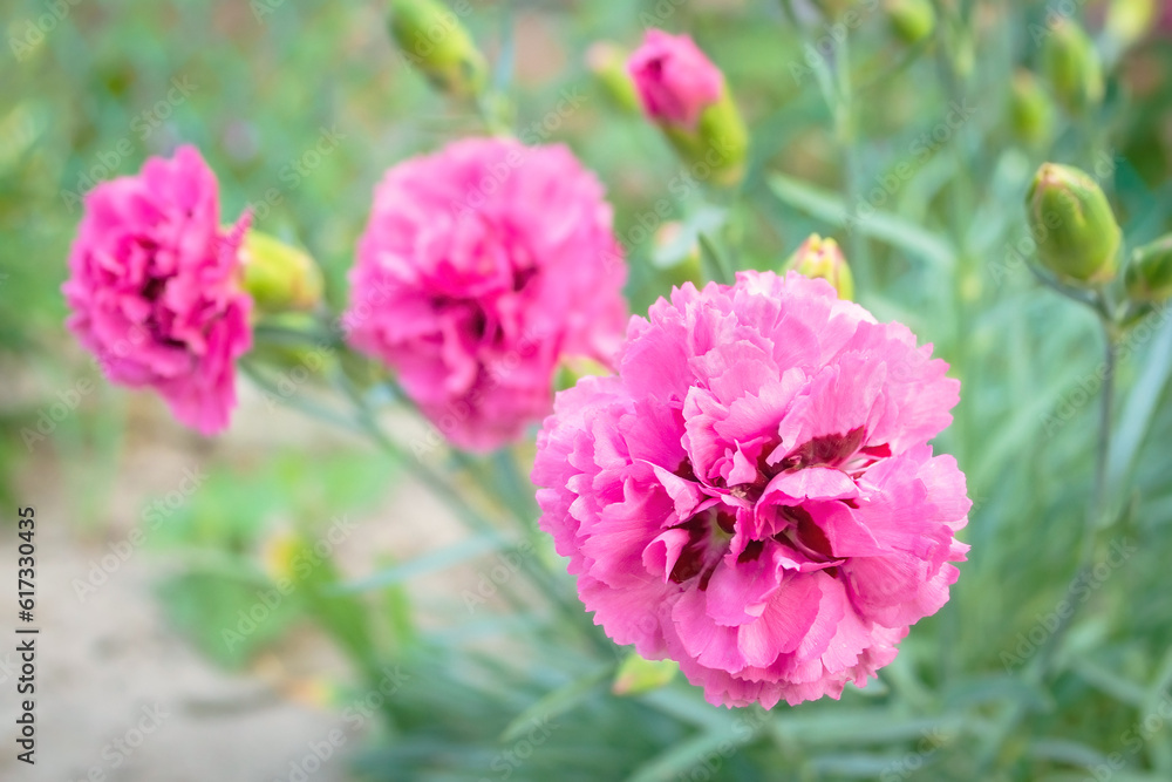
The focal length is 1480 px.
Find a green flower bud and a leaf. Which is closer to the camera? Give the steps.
Green flower bud: pixel (1072, 225), depth ≈ 18.2 cm
Leaf: pixel (864, 225), depth ≈ 24.2 cm
Comparison: 18.2 < 24.2
Closer: green flower bud
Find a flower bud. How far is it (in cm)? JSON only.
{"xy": [690, 106], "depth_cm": 20.8}
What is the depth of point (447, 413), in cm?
21.3
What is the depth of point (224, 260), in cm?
20.1
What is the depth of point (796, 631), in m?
0.154
